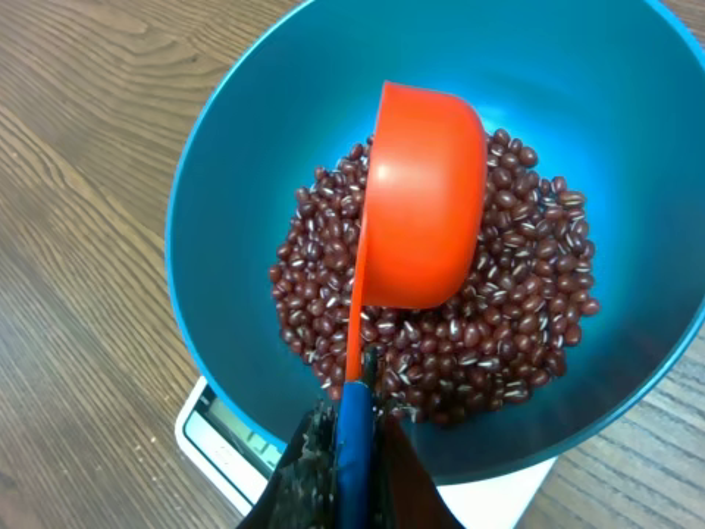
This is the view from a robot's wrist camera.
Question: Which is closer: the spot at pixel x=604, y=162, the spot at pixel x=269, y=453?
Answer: The spot at pixel x=604, y=162.

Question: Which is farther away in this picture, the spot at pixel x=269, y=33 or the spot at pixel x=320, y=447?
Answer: The spot at pixel x=269, y=33.

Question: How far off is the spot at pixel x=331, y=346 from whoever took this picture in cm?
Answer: Approx. 17.4 cm.

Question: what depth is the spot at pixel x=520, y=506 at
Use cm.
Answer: Approx. 17.4 cm.

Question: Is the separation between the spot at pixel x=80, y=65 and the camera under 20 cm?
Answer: No.

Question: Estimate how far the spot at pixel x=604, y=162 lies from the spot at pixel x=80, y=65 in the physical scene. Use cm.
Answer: Approx. 40.6 cm.

